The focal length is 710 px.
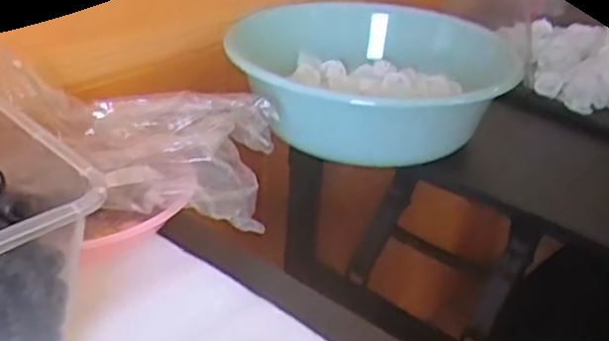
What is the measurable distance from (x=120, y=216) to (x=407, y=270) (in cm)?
84.8

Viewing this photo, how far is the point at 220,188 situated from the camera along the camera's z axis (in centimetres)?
55.9

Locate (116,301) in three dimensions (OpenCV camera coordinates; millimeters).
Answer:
(-127, 89, 480)

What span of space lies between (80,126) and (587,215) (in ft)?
1.909

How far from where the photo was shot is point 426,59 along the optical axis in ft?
2.531

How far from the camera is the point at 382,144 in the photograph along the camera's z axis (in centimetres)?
66.8

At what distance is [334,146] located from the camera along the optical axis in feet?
2.252

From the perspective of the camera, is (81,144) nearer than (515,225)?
Yes

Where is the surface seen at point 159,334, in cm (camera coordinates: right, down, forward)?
(-9.4, 10.7, 46.4)

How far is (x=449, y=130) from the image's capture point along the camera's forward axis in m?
0.659

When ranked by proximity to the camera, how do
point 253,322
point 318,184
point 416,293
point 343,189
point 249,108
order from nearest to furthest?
point 253,322, point 249,108, point 318,184, point 343,189, point 416,293

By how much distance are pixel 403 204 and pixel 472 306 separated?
0.479 feet

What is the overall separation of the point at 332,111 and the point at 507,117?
1.109 feet

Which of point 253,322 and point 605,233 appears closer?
point 253,322

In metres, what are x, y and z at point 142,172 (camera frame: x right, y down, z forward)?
(-0.121, 0.001, 0.532)

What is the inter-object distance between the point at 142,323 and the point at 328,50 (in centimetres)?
42.6

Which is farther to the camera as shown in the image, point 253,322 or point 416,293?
point 416,293

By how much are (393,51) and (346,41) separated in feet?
0.177

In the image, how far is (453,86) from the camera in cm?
72.5

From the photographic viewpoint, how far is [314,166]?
847mm

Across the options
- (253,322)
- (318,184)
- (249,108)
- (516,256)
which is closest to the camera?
(253,322)

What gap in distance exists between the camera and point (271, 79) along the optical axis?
0.682 metres

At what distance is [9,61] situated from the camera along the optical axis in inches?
23.07
